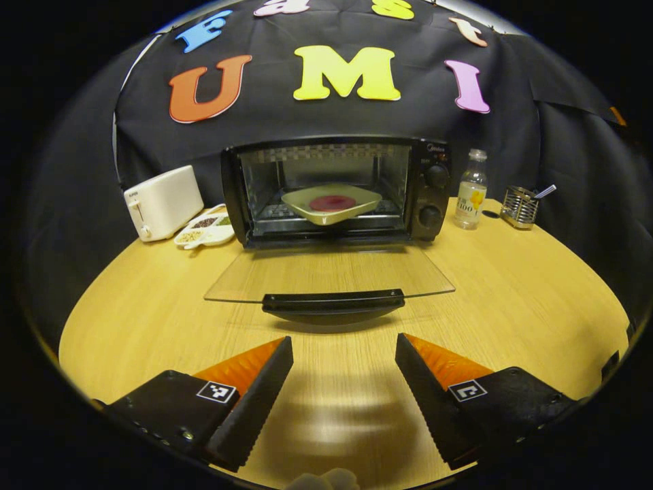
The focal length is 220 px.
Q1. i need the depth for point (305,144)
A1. Roughly 24.5cm

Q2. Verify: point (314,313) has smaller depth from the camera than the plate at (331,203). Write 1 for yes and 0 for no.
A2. 1

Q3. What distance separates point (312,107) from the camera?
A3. Roughly 50.0cm

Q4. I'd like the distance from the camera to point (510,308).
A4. Roughly 19.0cm

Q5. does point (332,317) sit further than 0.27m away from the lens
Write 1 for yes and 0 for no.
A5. 0

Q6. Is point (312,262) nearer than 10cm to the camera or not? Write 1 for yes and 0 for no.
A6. 0

